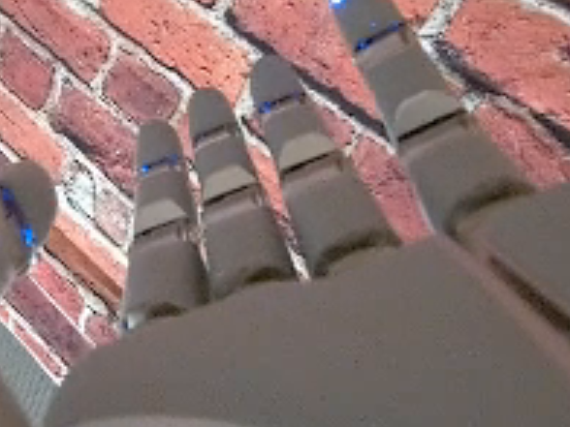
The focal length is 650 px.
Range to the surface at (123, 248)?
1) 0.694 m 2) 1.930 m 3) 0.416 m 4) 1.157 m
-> 1
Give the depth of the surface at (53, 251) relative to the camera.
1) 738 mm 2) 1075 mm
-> 1
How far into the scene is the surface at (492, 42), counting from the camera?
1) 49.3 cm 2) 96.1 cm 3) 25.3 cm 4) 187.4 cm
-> 1
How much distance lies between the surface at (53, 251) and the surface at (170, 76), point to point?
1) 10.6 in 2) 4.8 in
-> 1
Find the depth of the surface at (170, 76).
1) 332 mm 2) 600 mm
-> 2
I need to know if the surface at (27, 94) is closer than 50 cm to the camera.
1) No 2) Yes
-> 1
